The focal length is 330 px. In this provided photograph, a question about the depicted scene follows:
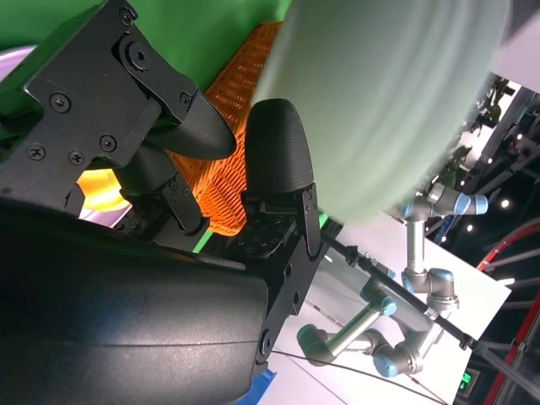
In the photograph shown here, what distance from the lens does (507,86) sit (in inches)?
160.00

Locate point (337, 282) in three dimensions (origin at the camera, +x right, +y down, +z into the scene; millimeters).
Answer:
(306, 397, 1619)

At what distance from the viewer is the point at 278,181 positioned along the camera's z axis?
9.8 cm

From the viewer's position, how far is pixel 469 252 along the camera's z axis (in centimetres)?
536.0

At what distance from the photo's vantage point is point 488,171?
529.7 cm

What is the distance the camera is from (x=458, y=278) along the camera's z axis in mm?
1714

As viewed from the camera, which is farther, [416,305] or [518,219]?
[518,219]

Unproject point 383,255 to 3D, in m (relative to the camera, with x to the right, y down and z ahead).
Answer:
(0.650, 0.320, 1.962)

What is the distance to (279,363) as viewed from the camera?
5.753 ft

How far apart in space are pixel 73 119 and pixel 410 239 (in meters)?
1.607

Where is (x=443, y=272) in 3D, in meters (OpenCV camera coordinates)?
(0.794, 0.331, 1.534)

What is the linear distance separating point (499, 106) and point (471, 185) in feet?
5.511

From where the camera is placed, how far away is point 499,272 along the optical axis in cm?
464.5

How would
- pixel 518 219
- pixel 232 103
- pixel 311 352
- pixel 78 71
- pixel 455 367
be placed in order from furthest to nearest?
pixel 518 219 → pixel 455 367 → pixel 311 352 → pixel 232 103 → pixel 78 71

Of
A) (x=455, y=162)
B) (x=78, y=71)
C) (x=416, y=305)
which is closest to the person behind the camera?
(x=78, y=71)

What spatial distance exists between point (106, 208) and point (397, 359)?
148.1cm

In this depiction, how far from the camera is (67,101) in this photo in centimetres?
6.1

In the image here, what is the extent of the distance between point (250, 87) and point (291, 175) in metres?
0.295

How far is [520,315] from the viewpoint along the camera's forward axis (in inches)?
155.47

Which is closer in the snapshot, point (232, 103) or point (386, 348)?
point (232, 103)

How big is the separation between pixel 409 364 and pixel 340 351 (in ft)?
1.205

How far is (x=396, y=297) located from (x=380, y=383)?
61.0 centimetres

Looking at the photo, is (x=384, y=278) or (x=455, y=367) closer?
(x=384, y=278)
